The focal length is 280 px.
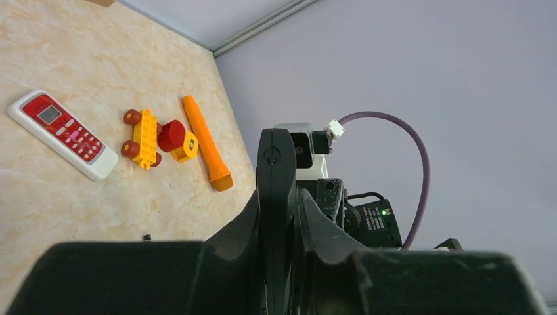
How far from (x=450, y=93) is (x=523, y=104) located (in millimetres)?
166

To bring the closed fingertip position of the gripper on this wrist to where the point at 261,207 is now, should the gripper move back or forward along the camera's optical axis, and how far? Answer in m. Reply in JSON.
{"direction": "back", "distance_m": 0.050}

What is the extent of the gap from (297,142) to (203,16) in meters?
0.67

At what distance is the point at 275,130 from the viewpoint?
0.10 metres

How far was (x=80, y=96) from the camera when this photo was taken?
1.398 ft

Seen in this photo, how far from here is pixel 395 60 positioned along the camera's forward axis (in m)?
0.79

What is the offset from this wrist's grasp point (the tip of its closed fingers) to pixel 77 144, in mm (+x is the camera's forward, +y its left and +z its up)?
(228, 276, 37)

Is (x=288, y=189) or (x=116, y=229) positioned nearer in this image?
(x=288, y=189)

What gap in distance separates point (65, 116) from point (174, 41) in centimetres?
42.7

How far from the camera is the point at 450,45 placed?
2.456 ft

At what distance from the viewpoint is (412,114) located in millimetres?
785

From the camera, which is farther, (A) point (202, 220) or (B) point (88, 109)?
(A) point (202, 220)

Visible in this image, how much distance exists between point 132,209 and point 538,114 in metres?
0.93

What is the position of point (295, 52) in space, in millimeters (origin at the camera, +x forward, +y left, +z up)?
(882, -38, 326)

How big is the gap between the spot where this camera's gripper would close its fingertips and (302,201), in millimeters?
19

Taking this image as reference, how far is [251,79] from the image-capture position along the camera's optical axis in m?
0.93

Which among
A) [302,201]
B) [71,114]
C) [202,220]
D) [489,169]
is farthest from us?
[489,169]

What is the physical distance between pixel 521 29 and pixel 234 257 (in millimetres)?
942

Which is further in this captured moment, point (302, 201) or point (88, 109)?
point (88, 109)

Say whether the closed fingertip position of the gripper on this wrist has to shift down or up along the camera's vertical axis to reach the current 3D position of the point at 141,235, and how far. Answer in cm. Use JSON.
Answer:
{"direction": "down", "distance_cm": 10.2}

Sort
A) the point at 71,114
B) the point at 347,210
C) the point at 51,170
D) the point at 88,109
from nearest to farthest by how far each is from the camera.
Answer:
the point at 347,210
the point at 51,170
the point at 71,114
the point at 88,109

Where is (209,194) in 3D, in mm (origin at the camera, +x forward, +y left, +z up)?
(635, 164, -83)

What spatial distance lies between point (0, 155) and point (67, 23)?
258mm

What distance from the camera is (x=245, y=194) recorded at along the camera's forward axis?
2.569 ft

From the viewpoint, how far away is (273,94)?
2.983ft

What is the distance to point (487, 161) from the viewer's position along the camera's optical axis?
734 millimetres

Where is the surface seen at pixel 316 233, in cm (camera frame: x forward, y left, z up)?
(9.5, -1.1, -2.5)
